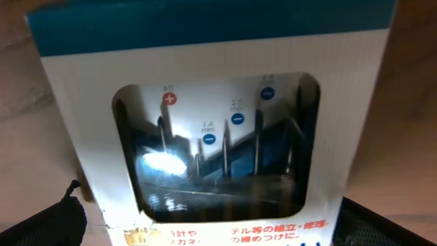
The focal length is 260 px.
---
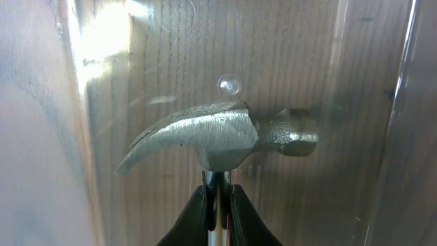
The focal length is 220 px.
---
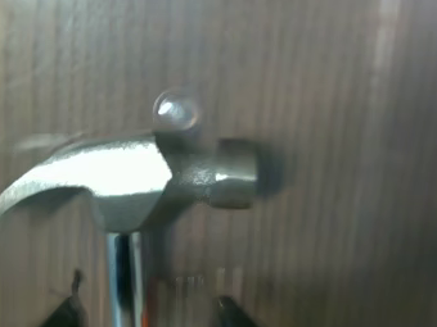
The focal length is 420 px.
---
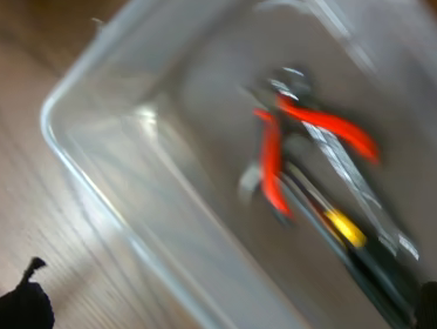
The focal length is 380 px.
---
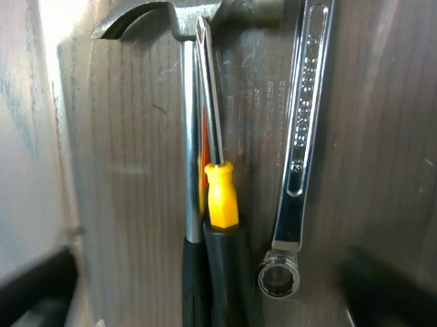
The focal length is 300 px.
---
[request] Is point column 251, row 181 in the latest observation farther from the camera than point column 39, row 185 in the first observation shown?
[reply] Yes
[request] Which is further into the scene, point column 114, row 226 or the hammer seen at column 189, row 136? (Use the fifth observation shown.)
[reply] point column 114, row 226
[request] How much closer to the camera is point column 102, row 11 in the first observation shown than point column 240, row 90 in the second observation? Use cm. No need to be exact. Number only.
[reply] 7
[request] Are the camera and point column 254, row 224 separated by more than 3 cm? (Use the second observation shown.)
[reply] Yes
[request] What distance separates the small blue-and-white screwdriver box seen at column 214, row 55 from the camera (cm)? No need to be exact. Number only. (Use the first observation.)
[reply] 5
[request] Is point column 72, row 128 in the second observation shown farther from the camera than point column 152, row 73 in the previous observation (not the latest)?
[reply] No
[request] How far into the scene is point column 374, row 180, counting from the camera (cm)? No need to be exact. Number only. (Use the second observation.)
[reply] 12
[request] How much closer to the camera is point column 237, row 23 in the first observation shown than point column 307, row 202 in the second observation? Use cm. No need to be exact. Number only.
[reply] 8
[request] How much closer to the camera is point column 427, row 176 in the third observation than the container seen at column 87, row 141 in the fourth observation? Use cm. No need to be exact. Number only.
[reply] 19
